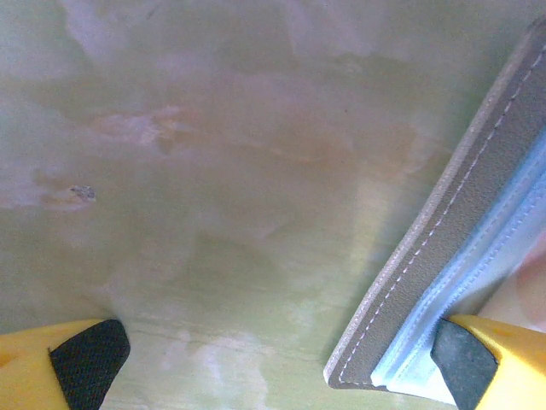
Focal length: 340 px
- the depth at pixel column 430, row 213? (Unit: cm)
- Approx. 7.9 centimetres.
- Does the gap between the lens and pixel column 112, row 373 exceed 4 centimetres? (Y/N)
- Y.
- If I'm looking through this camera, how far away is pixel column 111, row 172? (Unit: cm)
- Approx. 7.1 centimetres.
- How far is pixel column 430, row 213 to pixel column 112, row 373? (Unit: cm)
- Approx. 9.3 centimetres.
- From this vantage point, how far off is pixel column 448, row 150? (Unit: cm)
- Approx. 7.6 centimetres.
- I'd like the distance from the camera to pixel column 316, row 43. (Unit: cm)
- Approx. 6.4 centimetres.
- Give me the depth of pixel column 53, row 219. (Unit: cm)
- Approx. 7.4 centimetres.
